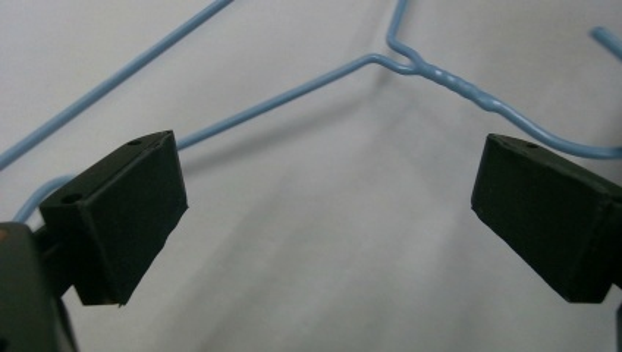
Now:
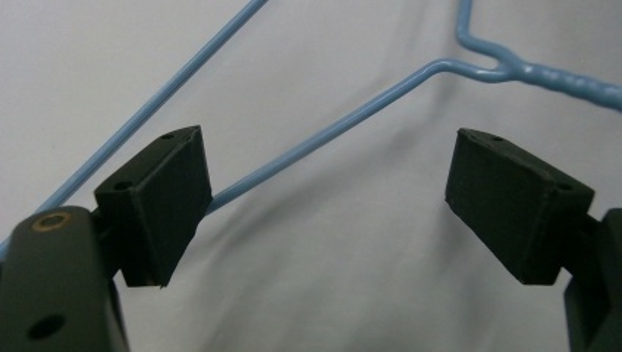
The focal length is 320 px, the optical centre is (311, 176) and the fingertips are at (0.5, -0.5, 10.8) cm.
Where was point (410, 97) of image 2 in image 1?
[353, 78]
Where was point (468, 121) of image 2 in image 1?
[399, 100]
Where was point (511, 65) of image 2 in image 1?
[416, 64]
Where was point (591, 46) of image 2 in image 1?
[493, 55]
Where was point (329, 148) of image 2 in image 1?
[286, 110]
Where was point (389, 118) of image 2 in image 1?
[336, 92]
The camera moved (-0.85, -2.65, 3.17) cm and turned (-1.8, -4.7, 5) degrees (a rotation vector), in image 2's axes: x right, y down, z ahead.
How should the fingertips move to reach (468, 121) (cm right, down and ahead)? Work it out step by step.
Same point in image 1: (399, 100)
Lens distortion: small
Without the rotation = (399, 100) rotated by (1.8, 4.7, -5) degrees = (421, 78)
Shift in x = 421 − 468 = -47 px
Pixels from centre = 421 − 311 = 110 px
Depth = (focal length × move right − pixels from centre × move ahead) / shift = (320 × (-0.85) − 110 × 3.17) / (-47) = (-272 − 348.7) / (-47) = -620.7 / (-47) = 13.2 cm
Right of the camera = (x − centre x) × depth / focal length = (468 − 311) × 13.2 / 320 = 6.5 cm
Down from the camera = (y − centre y) × depth / focal length = (121 − 176) × 13.2 / 320 = -2.3 cm
Offset = (right, down, depth) − fingertips = (6.5, -2.3, 13.2) − (0.5, -0.5, 10.8) = (6.0, -1.8, 2.4) cm
Between the fingers? no
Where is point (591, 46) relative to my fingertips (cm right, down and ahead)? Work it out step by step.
Same point in image 1: (493, 55)
Lens distortion: small
Without the rotation = (493, 55) rotated by (1.8, 4.7, -5) degrees = (520, 19)
Shift in x = 520 − 591 = -71 px
Pixels from centre = 520 − 311 = 209 px
Depth = (focal length × move right − pixels from centre × move ahead) / shift = (320 × (-0.85) − 209 × 3.17) / (-71) = (-272 − 662.53) / (-71) = -934.53 / (-71) = 13.2 cm
Right of the camera ≈ 11.7 cm
Down from the camera ≈ -5.4 cm
Offset = (right, down, depth) − fingertips = (11.7, -5.4, 13.2) − (0.5, -0.5, 10.8) = (11.2, -4.9, 2.4) cm
Between the fingers? no
